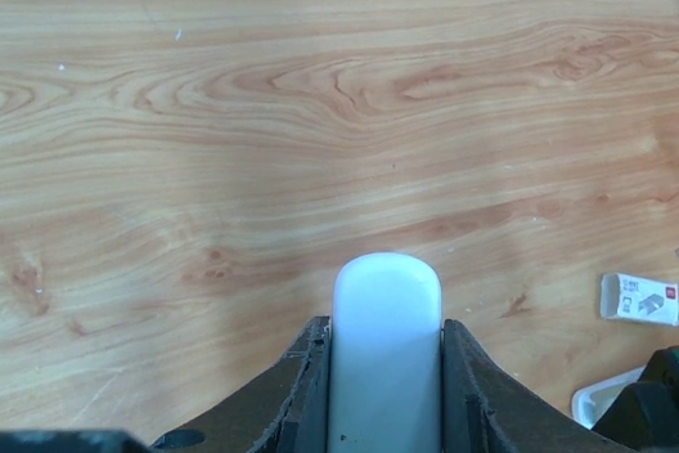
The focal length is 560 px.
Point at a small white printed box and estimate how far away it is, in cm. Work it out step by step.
Pixel: (639, 297)
Opposite edges: (638, 322), (642, 279)
Apparent span = √((642 - 638)² + (322 - 279)²) = 43 px
Physical span ≈ 3.1 cm
Depth = focal length × physical span / apparent span = 560 × 3.1 / 43 = 40.4 cm
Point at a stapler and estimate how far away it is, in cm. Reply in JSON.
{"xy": [387, 373], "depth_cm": 12.5}
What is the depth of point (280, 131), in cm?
33.1
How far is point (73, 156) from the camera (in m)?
0.29
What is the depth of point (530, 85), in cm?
39.8
